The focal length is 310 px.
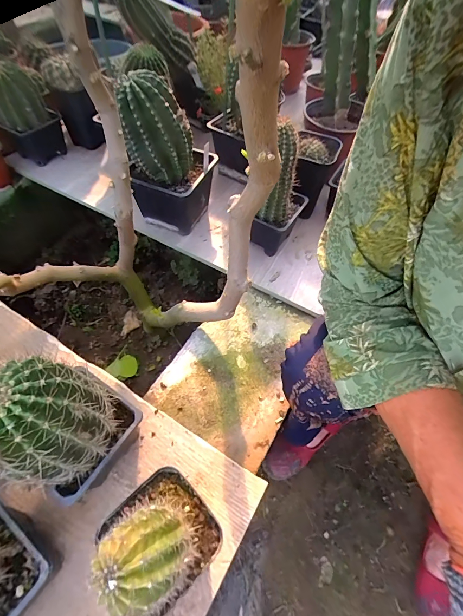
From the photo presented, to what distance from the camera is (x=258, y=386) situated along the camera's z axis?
1.572ft

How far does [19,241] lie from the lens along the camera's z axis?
802mm

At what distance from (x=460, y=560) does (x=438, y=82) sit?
0.241 metres

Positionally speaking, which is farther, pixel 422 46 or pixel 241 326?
pixel 241 326

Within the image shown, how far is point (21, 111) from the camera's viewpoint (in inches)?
27.02

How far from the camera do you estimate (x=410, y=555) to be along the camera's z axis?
1.872ft

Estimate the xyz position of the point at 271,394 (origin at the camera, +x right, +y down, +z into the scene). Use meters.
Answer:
(0.062, 0.134, 0.474)

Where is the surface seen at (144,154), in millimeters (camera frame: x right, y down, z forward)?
(-137, -243, 486)

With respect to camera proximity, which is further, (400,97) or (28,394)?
(28,394)

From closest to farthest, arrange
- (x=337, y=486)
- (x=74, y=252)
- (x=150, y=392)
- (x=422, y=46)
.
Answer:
1. (x=422, y=46)
2. (x=150, y=392)
3. (x=337, y=486)
4. (x=74, y=252)

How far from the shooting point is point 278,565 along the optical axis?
544 millimetres

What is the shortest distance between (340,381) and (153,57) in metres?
0.602

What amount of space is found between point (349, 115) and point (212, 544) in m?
0.795

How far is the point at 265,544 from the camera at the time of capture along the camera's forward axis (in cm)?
55.2

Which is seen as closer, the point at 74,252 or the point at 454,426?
the point at 454,426

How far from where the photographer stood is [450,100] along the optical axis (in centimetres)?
15.3

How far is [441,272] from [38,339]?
21.55 inches

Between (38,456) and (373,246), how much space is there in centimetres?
30.0

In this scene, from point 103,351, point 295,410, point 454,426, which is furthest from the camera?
point 103,351

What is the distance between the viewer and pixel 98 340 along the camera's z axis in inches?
30.81

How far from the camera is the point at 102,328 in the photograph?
31.70 inches

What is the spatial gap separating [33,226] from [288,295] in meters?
0.711

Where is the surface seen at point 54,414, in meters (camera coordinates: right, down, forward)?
(-0.139, 0.084, 0.243)
